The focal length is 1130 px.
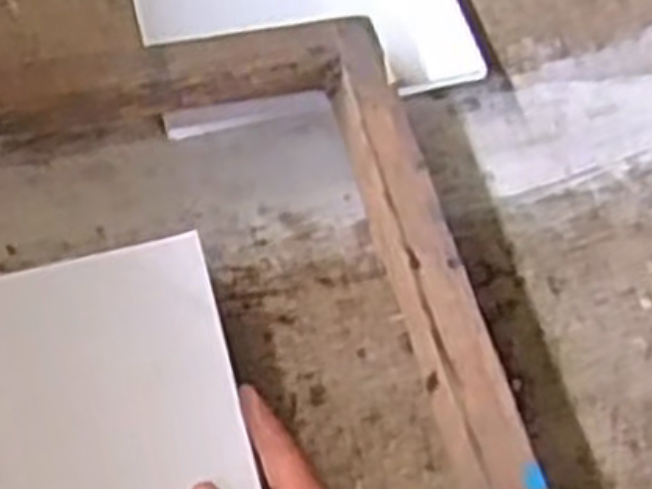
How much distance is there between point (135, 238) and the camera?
674 millimetres

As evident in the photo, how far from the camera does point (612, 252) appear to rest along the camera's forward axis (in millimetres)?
745

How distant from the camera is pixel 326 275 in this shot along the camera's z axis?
0.695m

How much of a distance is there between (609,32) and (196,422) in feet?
1.294

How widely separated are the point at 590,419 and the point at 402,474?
114mm

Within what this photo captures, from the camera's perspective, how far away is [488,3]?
80.5cm

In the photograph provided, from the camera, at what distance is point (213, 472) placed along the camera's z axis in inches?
23.93

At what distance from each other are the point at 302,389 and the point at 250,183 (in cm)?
13.4

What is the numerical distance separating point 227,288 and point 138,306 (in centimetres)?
6.4

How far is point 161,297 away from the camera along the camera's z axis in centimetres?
63.6

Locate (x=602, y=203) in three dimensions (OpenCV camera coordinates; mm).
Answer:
(163, -26, 758)

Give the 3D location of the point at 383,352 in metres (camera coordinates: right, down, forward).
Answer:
(0.030, 0.062, 0.684)

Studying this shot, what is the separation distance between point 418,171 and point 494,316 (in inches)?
3.98

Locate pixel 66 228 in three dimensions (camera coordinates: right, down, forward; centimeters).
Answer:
(-15.5, -0.9, 67.0)

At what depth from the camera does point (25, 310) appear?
62.1cm

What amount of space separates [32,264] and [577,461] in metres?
0.324

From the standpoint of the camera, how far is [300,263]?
27.32 inches

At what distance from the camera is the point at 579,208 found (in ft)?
2.473
